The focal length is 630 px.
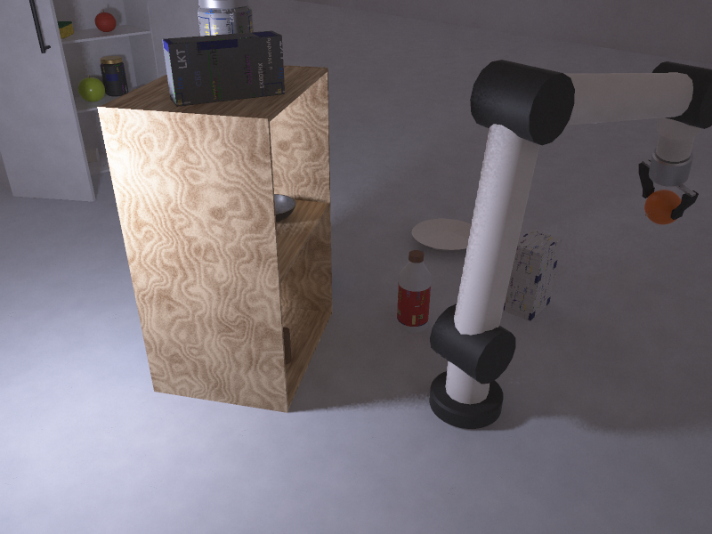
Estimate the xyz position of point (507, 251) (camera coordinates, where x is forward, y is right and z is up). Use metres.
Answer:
(0.945, 0.226, 0.023)

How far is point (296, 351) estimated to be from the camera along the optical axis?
4.080ft

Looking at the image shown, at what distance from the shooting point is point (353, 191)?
195.7cm

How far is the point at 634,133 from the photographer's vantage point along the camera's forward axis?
2.48m

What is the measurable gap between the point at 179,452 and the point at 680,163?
3.373 feet

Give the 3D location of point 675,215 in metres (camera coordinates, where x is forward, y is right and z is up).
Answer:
(1.251, 0.630, 0.101)

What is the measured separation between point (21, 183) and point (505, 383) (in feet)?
5.01

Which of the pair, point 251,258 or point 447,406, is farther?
point 447,406

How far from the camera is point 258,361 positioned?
105.9 cm

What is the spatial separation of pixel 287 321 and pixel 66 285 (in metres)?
0.55

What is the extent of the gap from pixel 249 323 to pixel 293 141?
1.218ft

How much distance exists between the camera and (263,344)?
103.9 cm

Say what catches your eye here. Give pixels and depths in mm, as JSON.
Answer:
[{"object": "plate", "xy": [442, 234], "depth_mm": 1695}, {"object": "box", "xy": [532, 274], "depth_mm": 1300}, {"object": "bottle", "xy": [414, 295], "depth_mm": 1265}]

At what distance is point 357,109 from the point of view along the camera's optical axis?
2.74 metres

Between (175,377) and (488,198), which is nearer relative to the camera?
(488,198)

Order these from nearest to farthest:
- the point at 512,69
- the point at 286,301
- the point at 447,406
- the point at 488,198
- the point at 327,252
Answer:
the point at 512,69, the point at 488,198, the point at 447,406, the point at 327,252, the point at 286,301

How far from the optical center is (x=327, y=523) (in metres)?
0.91

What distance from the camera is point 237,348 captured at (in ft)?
3.46
